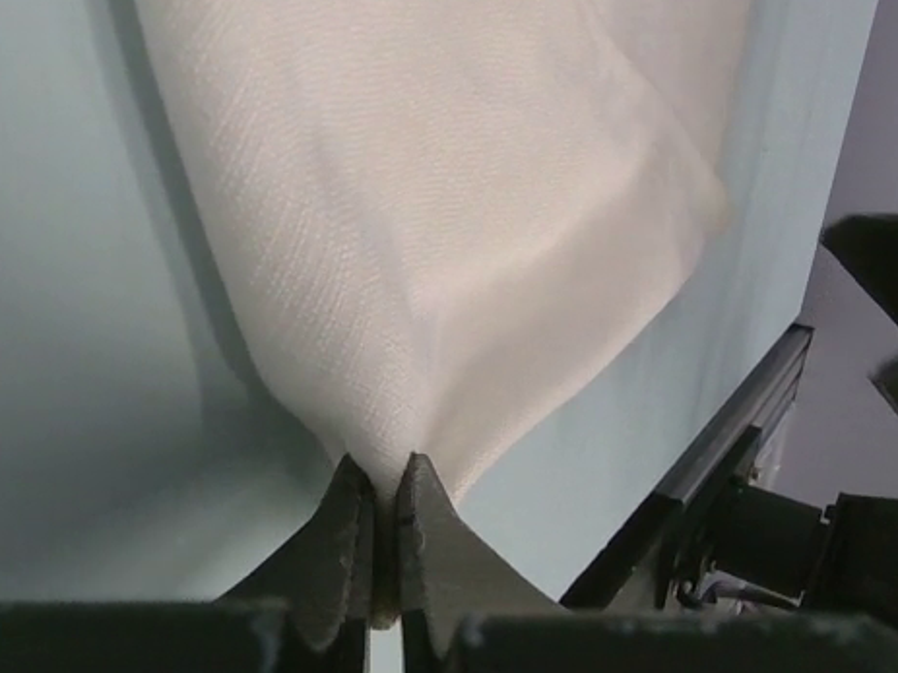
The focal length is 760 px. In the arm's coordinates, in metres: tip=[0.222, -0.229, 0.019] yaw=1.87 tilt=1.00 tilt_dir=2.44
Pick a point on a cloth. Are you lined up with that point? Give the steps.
Cloth: pixel (449, 121)
Going straight down, the gripper lands at: (335, 450)
Gap right in the image ≈ 0.032 m
Gap up in the image ≈ 0.062 m
Image right, in the arm's axes = (cos(yaw), sin(yaw)) = (cos(1.87), sin(1.87)) = (-0.295, 0.956)
Image up, in the arm's axes = (-sin(yaw), cos(yaw)) = (-0.956, -0.295)
Move = gap right × image right + gap up × image up = 0.032 × (-0.295, 0.956) + 0.062 × (-0.956, -0.295) = (-0.069, 0.012) m
New position = tip + move = (0.222, -0.229) + (-0.069, 0.012) = (0.153, -0.217) m
Distance to move = √((-0.069)² + 0.012²) = 0.070 m
Lined up (within 0.02 m)? 0.070 ≥ 0.02, so no
